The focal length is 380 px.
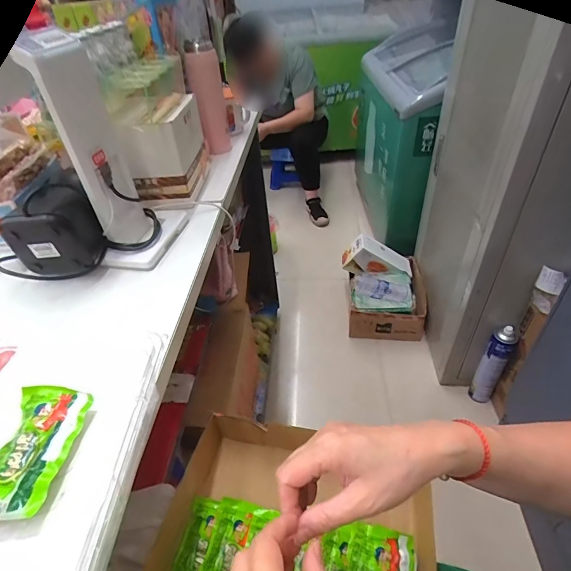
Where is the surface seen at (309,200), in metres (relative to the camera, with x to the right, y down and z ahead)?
(0.175, -0.608, 2.716)

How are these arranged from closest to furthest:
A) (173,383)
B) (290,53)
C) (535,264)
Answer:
(173,383), (535,264), (290,53)

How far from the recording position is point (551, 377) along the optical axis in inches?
30.40

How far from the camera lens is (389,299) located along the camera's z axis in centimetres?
153.9

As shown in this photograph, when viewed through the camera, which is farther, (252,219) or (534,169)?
(252,219)

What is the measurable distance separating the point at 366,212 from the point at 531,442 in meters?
2.68

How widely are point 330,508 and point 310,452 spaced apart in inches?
1.52

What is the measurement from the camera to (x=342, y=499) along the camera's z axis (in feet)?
0.89

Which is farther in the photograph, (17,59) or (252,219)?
(252,219)

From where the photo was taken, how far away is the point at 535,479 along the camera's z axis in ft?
1.00

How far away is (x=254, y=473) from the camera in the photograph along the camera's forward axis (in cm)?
52.1

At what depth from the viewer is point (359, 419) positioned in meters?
1.38

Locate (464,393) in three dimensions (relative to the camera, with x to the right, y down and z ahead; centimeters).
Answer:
(64.5, 38.9, 136.3)

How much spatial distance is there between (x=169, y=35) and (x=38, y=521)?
2.346 feet

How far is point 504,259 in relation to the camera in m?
1.05

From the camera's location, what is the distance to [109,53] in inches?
21.09

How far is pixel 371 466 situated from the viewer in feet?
0.88

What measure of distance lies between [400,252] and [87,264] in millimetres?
1628

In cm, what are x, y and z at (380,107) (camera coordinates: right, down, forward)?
(54.8, -103.2, 218.8)

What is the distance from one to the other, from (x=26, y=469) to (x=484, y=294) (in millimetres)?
1162

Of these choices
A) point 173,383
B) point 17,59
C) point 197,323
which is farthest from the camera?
point 197,323

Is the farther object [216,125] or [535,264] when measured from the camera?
[535,264]

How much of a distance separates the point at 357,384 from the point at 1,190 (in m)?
1.26
